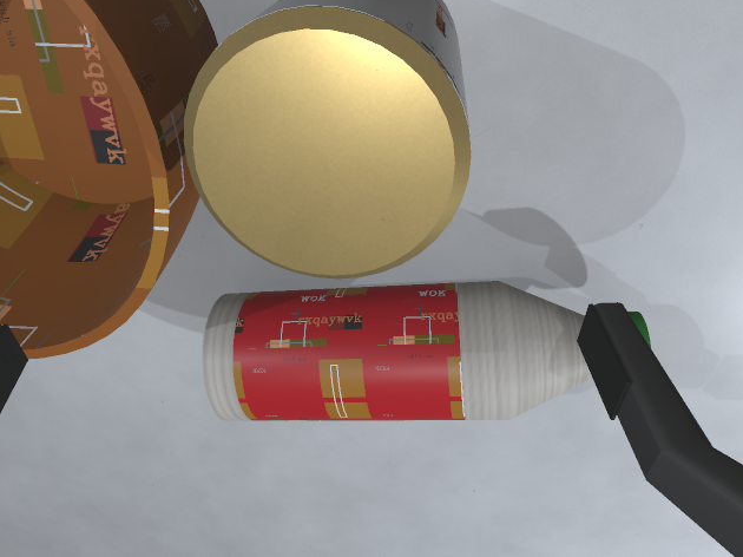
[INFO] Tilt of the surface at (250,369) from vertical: 60 deg
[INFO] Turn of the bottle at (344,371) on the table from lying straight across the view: 8 deg
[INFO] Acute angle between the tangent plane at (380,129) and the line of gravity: 90 deg
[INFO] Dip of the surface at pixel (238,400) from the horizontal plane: 2 deg
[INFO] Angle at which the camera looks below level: 54 deg
